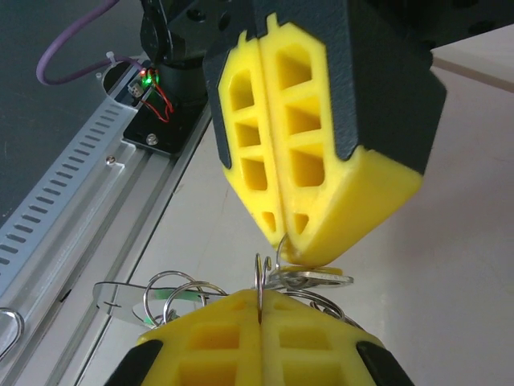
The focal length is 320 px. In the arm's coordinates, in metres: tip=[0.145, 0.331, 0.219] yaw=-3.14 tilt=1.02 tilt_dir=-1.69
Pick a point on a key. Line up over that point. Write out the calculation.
Key: pixel (315, 278)
Where the gripper would land: (212, 354)
Offset right in the image ≈ 0.016 m
Offset up in the image ≈ 0.007 m
Image right, in the arm's axes = (cos(yaw), sin(yaw)) = (cos(-3.14), sin(-3.14)) = (-1.000, -0.002)
Image up, in the arm's axes = (-sin(yaw), cos(yaw)) = (0.002, -1.000)
Move = offset right * image right + offset up * image up = 0.016 * (-1.000, -0.002) + 0.007 * (0.002, -1.000) = (-0.016, -0.007) m
Target = tip + move = (0.145, 0.331) + (-0.016, -0.007) = (0.129, 0.324) m
Distance to move = sqrt((-0.016)^2 + (-0.007)^2) = 0.017 m
Lined up before the move (within 0.02 m)? 0.017 < 0.02, so yes
